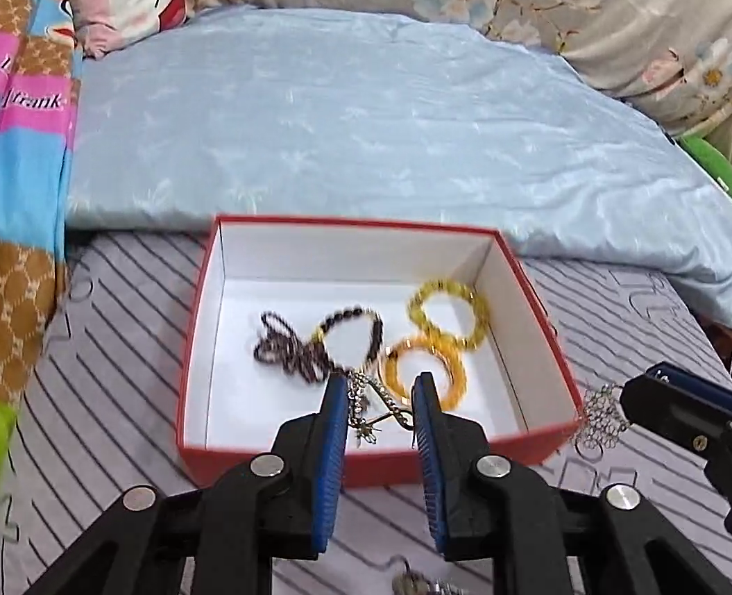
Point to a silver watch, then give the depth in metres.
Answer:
[434,592], 0.192 metres

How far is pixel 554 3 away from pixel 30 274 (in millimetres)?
1223

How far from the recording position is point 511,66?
0.85 metres

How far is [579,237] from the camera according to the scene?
424mm

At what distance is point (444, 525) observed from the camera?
7.0 cm

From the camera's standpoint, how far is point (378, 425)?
0.902 ft

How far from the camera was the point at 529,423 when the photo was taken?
0.28 metres

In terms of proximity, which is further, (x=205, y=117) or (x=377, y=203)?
(x=205, y=117)

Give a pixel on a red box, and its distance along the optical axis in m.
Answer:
[223,414], 0.262 m

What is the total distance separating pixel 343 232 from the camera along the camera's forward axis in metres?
0.33

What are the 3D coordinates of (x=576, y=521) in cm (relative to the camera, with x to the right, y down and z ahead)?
(3.9, 4.3, 6.6)

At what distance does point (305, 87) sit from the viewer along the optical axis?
559 millimetres

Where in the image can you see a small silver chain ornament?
(368,413)

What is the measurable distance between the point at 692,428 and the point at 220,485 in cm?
13.5

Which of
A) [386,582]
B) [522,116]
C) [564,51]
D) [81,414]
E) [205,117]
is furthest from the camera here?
[564,51]

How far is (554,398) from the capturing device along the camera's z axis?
0.26 m

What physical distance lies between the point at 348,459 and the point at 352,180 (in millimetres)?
287

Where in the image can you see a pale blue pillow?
(379, 128)

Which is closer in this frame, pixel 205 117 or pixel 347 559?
pixel 347 559

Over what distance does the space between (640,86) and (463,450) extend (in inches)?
51.78

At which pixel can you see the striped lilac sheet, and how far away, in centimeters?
[114,447], 22.5 centimeters

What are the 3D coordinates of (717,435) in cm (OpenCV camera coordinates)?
(10.7, 4.5, 9.3)
